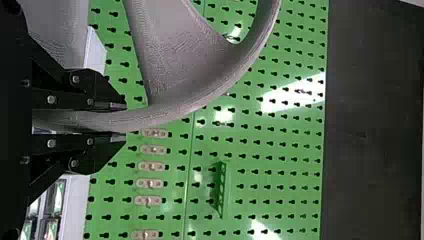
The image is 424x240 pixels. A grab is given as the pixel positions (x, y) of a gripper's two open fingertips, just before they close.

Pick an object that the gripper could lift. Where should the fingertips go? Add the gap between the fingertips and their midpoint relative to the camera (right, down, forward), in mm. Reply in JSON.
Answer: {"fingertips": [[213, 188], [232, 187]], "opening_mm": 59, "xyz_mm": [30, 201, 659]}

